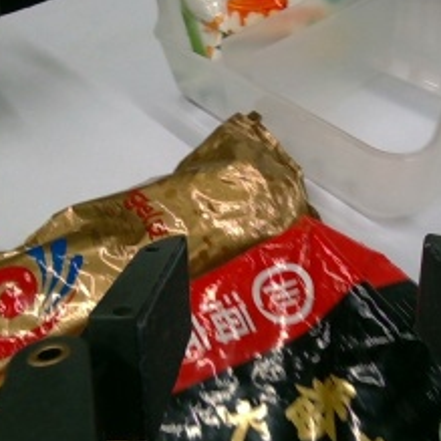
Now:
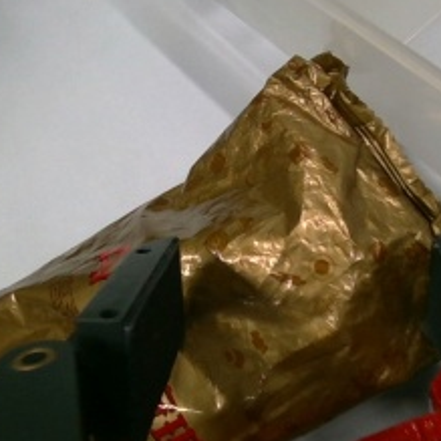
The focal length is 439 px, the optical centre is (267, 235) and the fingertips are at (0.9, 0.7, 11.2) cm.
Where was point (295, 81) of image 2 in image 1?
[237, 120]
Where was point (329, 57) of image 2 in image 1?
[254, 113]
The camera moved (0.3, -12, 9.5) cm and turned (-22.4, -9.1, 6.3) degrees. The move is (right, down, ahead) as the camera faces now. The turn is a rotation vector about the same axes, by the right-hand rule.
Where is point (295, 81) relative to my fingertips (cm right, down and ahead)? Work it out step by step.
In image 1: (237, 120)
Lens distortion: small
Without the rotation = (237, 120) rotated by (22.4, 9.1, -6.3) degrees = (283, -95)
Disparity in y = -95 − 81 = -176 px
Pixels from centre = -95 − 235 = -330 px
Depth = (focal length × move down − pixels from centre × move ahead) / disparity = (439 × (-12) − (-330) × 9.5) / (-176) = (-5268 − (-3135)) / (-176) = -2133 / (-176) = 12.1 cm
Right of the camera = (x − centre x) × depth / focal length = (295 − 267) × 12.1 / 439 = 0.8 cm
Down from the camera = (y − centre y) × depth / focal length = (81 − 235) × 12.1 / 439 = -4.2 cm
From the fingertips = (right, down, depth) − fingertips = (0.8, -4.2, 12.1) − (0.9, 0.7, 11.2) = (-0.1, -4.9, 0.9) cm
Between the fingers? no
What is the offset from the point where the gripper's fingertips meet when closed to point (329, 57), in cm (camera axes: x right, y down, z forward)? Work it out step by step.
In image 1: (254, 113)
Lens distortion: small
Without the rotation = (254, 113) rotated by (22.4, 9.1, -6.3) degrees = (302, -110)
Disparity in y = -110 − 57 = -167 px
Pixels from centre = -110 − 235 = -345 px
Depth = (focal length × move down − pixels from centre × move ahead) / disparity = (439 × (-12) − (-345) × 9.5) / (-167) = (-5268 − (-3277.5)) / (-167) = -1990.5 / (-167) = 11.9 cm
Right of the camera = (x − centre x) × depth / focal length = (329 − 267) × 11.9 / 439 = 1.7 cm
Down from the camera = (y − centre y) × depth / focal length = (57 − 235) × 11.9 / 439 = -4.8 cm
From the fingertips = (right, down, depth) − fingertips = (1.7, -4.8, 11.9) − (0.9, 0.7, 11.2) = (0.8, -5.5, 0.7) cm
Between the fingers? no
